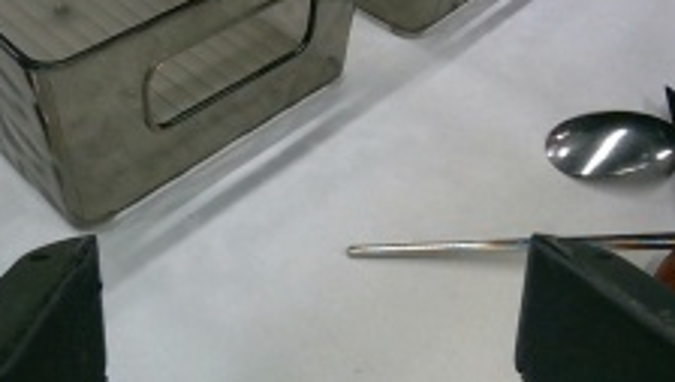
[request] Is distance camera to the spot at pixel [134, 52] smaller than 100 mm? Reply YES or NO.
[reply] NO
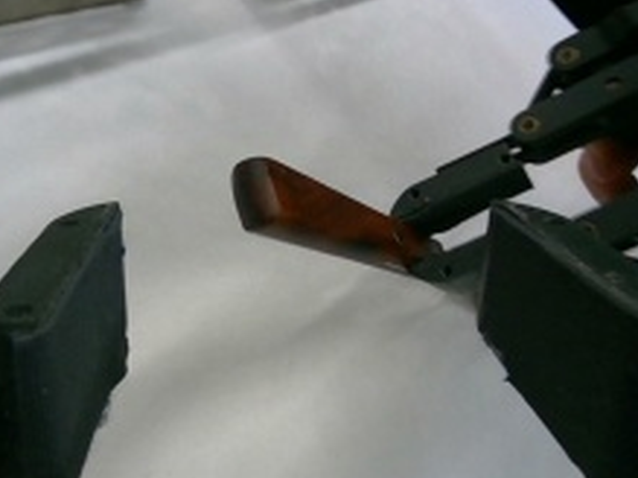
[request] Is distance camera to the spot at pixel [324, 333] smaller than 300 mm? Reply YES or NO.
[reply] YES
